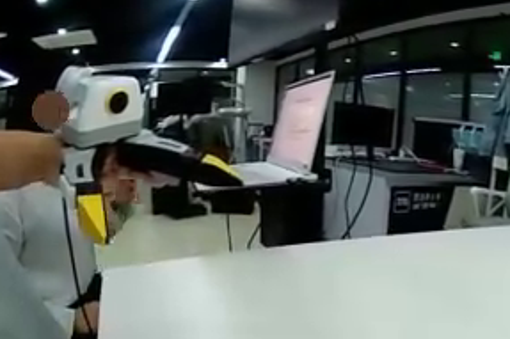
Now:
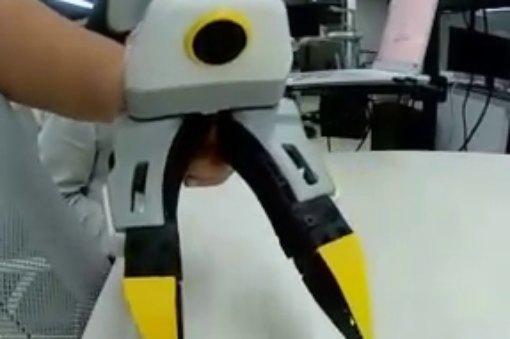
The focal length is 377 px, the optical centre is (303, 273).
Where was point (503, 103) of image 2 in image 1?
[385, 174]
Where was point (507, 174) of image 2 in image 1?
[385, 252]
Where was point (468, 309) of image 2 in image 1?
out of view
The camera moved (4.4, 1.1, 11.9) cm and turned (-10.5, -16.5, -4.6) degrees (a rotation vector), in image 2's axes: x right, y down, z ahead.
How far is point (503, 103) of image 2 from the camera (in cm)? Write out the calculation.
Same point in image 1: (385, 174)
Lens distortion: too large to triangulate
Depth by eye: about 164.9 cm
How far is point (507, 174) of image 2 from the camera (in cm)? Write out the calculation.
Same point in image 1: (385, 252)
Lens distortion: too large to triangulate
Depth by eye: about 48.1 cm
